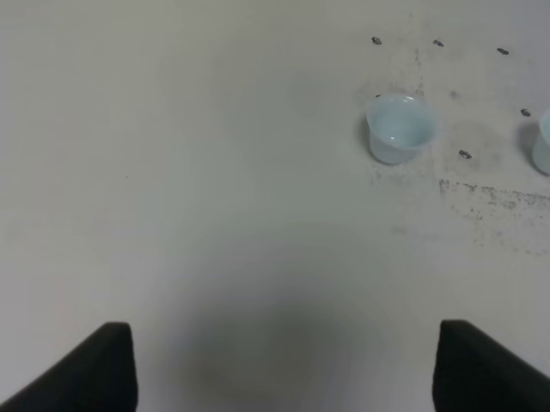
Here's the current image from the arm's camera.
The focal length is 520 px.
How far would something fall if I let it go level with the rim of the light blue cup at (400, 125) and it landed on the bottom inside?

~1.1 inches

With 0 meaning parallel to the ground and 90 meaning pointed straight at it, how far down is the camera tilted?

~53 degrees

